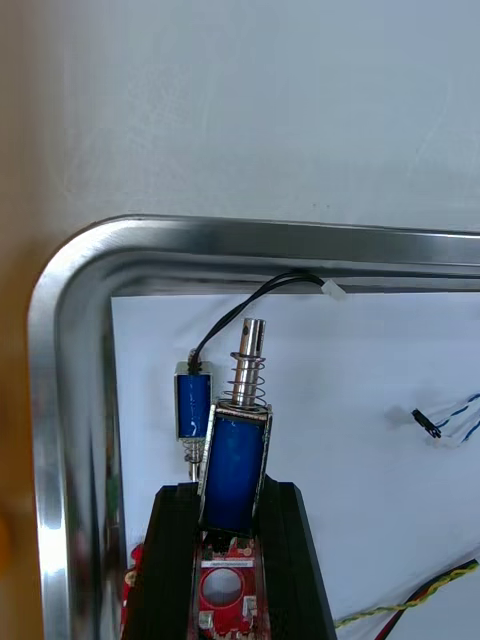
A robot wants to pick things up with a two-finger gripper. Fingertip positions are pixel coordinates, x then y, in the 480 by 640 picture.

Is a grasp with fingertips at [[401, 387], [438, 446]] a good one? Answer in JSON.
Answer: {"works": true}

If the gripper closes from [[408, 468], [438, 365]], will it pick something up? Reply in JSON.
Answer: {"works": true}

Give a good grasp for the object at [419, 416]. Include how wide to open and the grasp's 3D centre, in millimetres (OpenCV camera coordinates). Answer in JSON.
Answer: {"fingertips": [[398, 437], [440, 399]], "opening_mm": 26, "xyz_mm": [89, 51, 183]}

